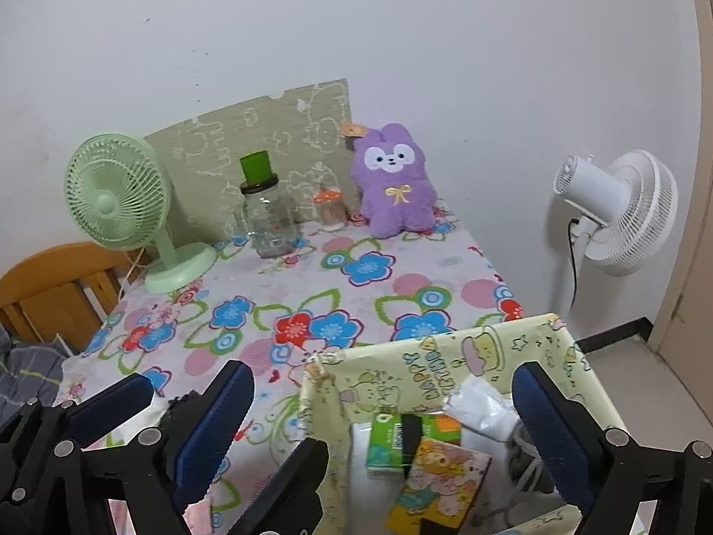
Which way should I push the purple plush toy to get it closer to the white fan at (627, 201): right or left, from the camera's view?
right
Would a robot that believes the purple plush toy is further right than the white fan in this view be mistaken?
yes
